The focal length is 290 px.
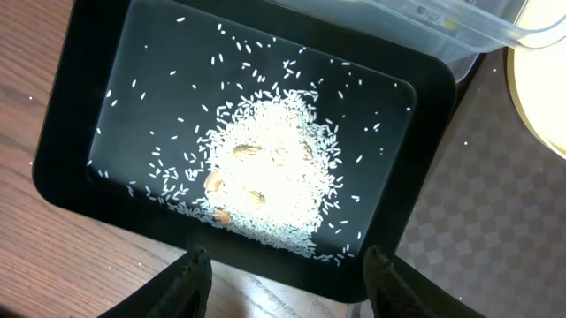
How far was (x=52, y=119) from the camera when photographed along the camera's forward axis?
0.209m

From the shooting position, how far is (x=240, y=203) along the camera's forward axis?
242 mm

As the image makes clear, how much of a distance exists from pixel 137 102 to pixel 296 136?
5.35 inches

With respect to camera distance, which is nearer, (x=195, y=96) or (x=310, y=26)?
(x=310, y=26)

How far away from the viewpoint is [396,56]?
0.673 feet

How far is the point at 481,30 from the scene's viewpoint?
0.134 meters

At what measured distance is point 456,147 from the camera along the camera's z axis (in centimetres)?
23.6

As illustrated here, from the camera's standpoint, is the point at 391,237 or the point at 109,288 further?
the point at 109,288

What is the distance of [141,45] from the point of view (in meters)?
0.234

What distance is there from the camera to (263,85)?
9.18 inches

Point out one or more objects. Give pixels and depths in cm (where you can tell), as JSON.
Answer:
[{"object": "black tray", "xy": [80, 115], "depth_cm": 22.8}, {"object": "brown tray", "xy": [495, 194], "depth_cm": 23.9}, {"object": "clear tub", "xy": [460, 21]}]

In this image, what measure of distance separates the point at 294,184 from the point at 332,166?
0.035 m

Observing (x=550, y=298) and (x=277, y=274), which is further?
(x=550, y=298)

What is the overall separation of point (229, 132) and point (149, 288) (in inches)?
7.04

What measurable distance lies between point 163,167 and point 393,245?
19.4 cm

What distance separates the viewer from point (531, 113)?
0.746ft

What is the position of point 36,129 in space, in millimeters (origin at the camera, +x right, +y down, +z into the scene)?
(-215, -26, 246)

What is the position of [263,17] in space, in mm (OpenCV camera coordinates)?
(-16, -107, 213)
